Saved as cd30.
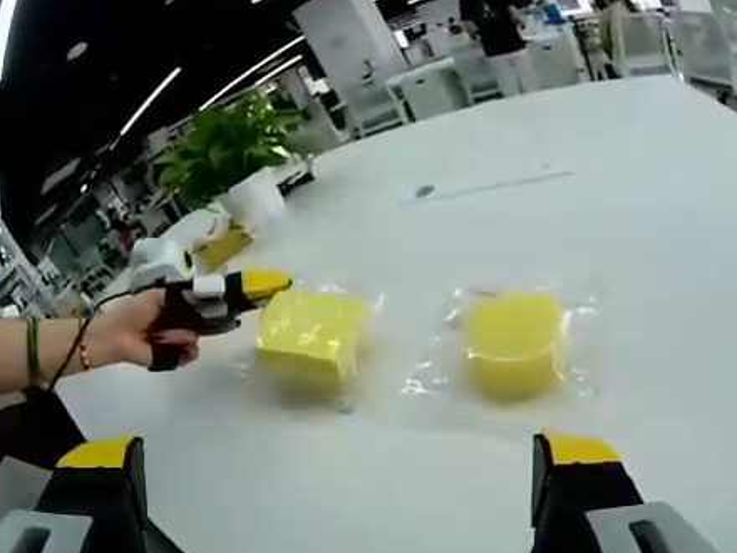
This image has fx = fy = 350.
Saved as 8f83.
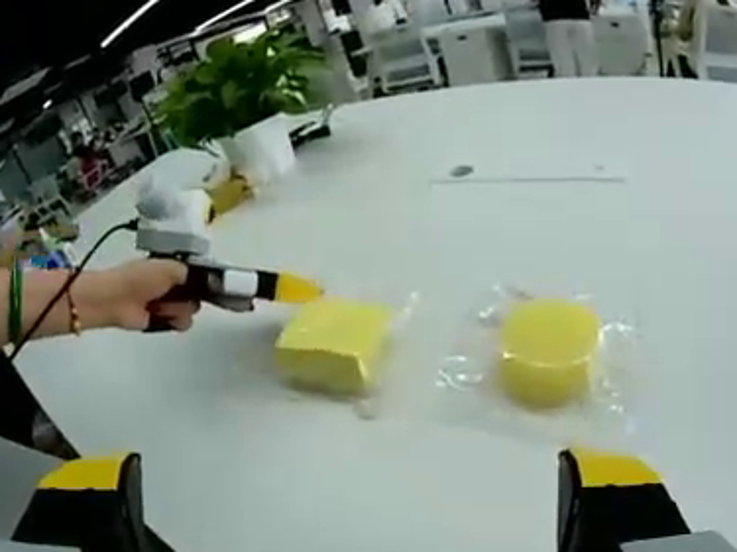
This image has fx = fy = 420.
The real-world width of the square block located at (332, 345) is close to 8.9 cm.
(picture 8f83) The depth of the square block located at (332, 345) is 33.2 cm.
